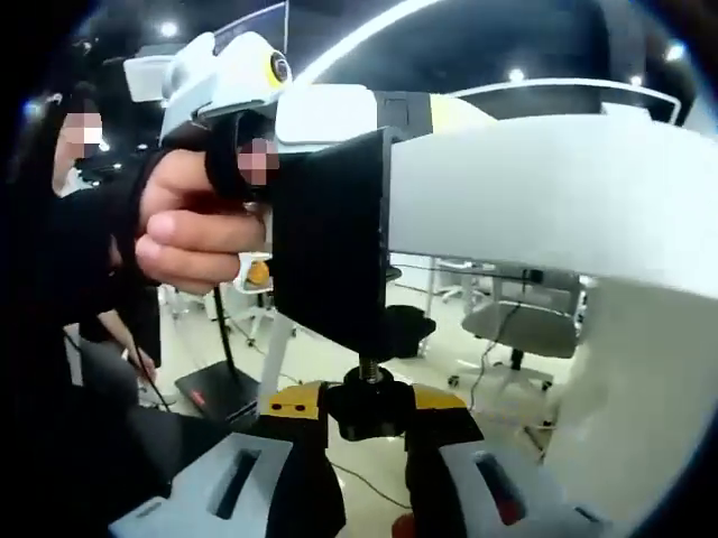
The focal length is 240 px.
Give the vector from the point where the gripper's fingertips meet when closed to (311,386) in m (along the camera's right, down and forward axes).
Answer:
(-0.037, -0.003, -0.033)

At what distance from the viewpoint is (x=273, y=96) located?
2.43 inches

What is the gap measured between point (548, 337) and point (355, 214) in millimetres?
907

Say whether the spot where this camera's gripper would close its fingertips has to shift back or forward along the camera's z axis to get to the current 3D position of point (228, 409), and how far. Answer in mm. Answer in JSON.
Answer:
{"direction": "forward", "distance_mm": 528}

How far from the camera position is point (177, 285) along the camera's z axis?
0.093 m

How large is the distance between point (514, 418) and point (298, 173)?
1122 mm

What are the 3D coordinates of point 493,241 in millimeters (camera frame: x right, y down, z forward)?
(20, -5, 34)

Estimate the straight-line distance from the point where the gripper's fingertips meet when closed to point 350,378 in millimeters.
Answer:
39

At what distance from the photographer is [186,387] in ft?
2.274

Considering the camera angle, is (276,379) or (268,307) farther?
(268,307)

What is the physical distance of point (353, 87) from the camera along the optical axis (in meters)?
0.061

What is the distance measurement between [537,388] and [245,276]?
5.762 feet

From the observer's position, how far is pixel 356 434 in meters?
0.083

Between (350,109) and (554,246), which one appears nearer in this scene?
(554,246)

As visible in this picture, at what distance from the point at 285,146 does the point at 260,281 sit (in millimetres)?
1468

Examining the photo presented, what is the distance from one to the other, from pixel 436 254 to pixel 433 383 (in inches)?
49.01

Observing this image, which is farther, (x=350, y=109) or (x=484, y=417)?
(x=484, y=417)

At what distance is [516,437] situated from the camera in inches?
24.30

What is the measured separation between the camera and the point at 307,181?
0.206 ft

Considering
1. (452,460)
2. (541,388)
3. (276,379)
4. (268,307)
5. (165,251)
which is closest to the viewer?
(452,460)

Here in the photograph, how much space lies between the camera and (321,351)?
55.54 inches

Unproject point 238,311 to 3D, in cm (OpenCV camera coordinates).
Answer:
(-93.3, 29.3, 150.4)

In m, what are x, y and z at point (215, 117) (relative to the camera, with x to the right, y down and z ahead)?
(-0.058, -0.058, 0.062)

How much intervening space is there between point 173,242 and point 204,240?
0.051 feet

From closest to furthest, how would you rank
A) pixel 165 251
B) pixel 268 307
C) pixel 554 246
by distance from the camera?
pixel 554 246 < pixel 165 251 < pixel 268 307

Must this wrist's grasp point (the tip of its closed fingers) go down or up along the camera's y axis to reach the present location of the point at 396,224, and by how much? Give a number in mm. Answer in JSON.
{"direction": "up", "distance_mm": 65}

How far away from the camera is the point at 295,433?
6.2 cm
